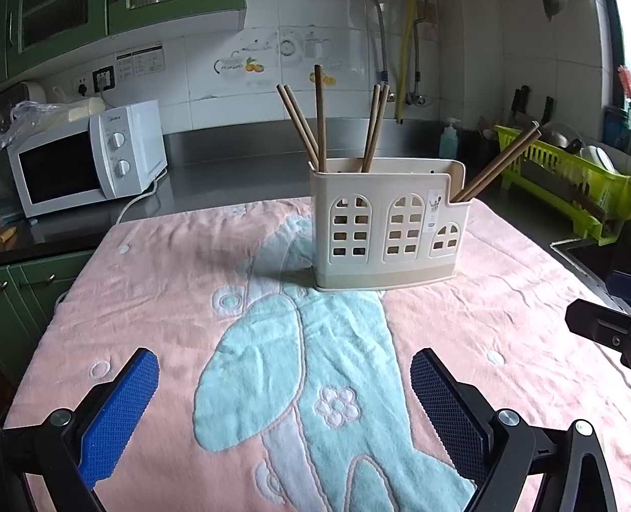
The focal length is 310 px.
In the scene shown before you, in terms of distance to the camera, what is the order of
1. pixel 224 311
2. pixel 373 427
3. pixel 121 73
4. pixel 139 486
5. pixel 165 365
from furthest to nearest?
pixel 121 73
pixel 224 311
pixel 165 365
pixel 373 427
pixel 139 486

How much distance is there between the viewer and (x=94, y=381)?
23.2 cm

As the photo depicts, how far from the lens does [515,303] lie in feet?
1.120

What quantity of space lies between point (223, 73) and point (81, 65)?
0.550 m

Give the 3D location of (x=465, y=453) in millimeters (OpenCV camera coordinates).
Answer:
(42, 53, 66)

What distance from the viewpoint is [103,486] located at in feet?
0.483

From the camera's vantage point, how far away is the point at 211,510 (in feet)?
0.501

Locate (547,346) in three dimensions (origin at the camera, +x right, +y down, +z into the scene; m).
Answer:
(0.272, 0.100, 0.277)

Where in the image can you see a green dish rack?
[571, 178]

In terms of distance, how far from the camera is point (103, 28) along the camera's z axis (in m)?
0.499

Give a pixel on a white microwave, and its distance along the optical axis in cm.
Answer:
(89, 163), 63.1 cm

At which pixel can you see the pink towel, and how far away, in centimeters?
(160, 299), 34.9 centimeters

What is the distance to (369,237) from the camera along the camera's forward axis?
1.108ft

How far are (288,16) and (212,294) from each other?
1.016 m

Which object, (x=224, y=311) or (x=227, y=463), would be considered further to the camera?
(x=224, y=311)

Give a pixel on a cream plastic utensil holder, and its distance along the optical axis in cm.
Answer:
(388,229), 33.4 cm

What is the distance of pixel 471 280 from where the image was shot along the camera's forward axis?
383 millimetres

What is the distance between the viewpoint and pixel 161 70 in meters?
0.847

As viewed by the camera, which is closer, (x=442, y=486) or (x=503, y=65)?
(x=442, y=486)

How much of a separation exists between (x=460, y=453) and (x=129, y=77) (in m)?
1.222

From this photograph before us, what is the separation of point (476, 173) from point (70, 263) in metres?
1.206
